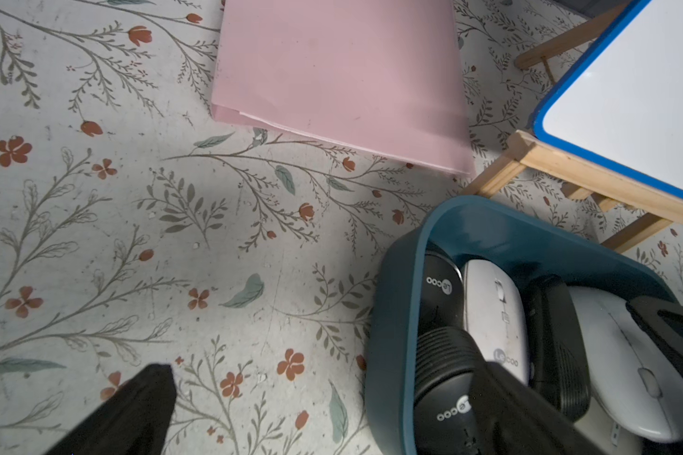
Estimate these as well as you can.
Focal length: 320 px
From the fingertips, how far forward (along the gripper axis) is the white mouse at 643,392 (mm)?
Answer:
64 mm forward.
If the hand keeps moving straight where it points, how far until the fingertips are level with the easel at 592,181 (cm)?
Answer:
Still 13.3 cm.
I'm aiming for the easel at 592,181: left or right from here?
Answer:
For the easel at 592,181, it's right.
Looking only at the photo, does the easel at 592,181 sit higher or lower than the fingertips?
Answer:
In the photo, the easel at 592,181 appears higher than the fingertips.
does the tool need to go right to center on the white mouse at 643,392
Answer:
yes
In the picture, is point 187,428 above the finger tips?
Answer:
No.
